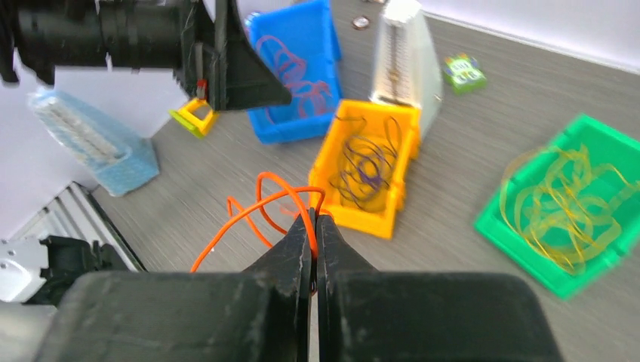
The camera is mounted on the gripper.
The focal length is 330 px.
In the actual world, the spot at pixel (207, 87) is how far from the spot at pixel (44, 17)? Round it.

Taking depth into account, the spot at pixel (207, 87) and the spot at pixel (44, 17) are 5 in apart.

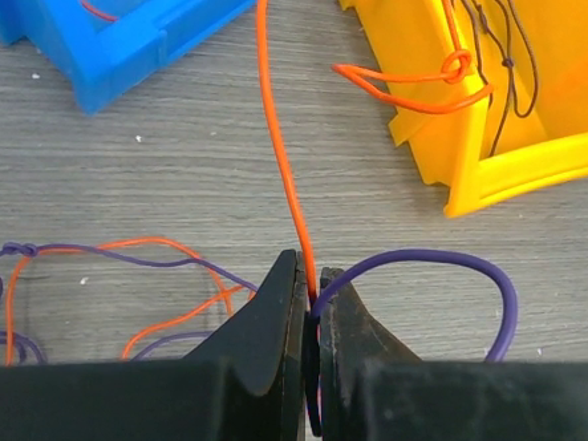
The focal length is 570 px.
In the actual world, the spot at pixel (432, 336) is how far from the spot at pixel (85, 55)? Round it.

Taking depth into account, the spot at pixel (432, 336) and the spot at pixel (85, 55) are 8 in apart.

